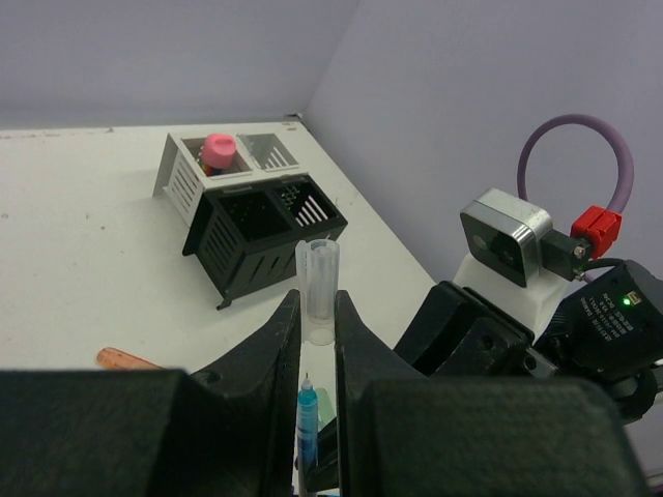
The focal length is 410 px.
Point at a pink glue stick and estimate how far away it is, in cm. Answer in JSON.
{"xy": [218, 151], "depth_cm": 54.7}
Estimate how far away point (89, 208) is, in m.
0.569
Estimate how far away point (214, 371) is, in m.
0.079
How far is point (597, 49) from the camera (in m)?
0.617
